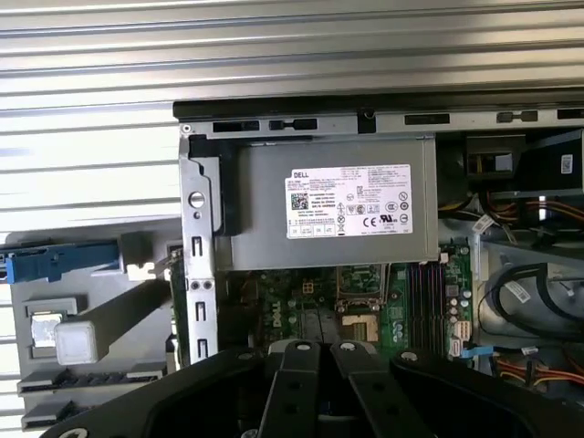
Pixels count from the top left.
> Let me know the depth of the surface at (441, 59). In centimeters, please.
Roughly 37.0 centimeters.
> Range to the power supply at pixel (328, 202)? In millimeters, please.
Close to 223 millimeters.
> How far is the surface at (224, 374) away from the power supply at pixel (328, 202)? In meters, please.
roughly 0.141 meters
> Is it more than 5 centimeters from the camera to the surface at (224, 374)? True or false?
true
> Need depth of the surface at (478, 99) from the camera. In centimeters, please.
The surface at (478, 99) sits about 21.0 centimeters away.
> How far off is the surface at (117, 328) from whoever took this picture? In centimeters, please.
Looks like 27.4 centimeters.
